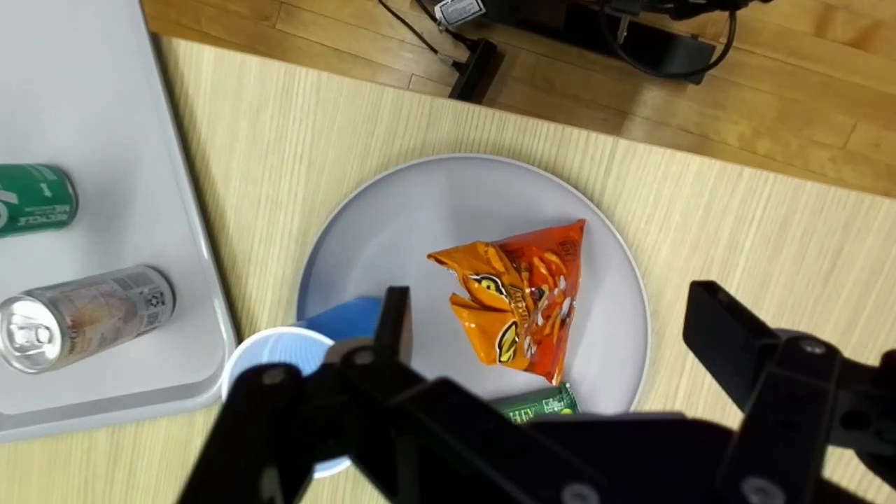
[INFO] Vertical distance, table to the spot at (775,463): 11.9 inches
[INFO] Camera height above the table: 14.9 inches
